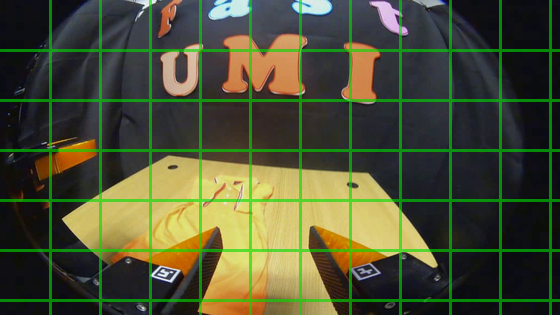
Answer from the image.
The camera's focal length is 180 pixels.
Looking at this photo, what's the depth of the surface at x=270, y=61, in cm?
59.6 cm

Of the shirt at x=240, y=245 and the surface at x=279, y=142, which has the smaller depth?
the shirt at x=240, y=245

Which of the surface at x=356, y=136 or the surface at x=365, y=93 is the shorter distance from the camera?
the surface at x=365, y=93

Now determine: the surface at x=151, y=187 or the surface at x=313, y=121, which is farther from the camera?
the surface at x=313, y=121

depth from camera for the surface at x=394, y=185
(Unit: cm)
72.2 cm

